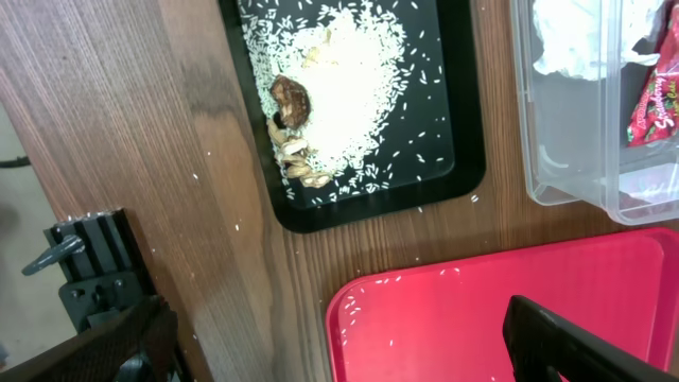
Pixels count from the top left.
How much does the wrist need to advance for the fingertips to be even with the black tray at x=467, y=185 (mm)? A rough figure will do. Roughly 228 millimeters.
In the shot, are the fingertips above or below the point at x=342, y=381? Above.
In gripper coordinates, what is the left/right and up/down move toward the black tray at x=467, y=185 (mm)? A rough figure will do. Right: 122 millimeters / down: 67 millimeters.
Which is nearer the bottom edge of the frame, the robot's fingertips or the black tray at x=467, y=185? The robot's fingertips.
